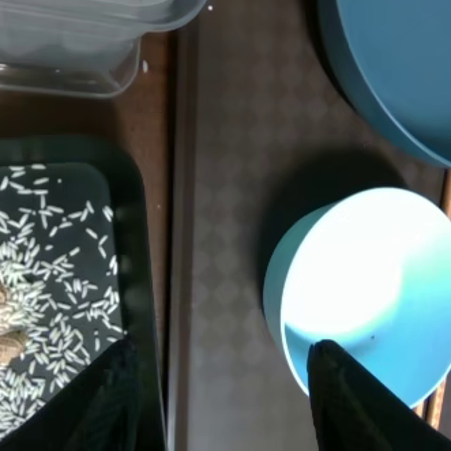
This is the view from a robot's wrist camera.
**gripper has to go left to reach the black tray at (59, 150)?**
yes

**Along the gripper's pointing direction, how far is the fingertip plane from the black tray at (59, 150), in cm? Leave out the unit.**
12.8

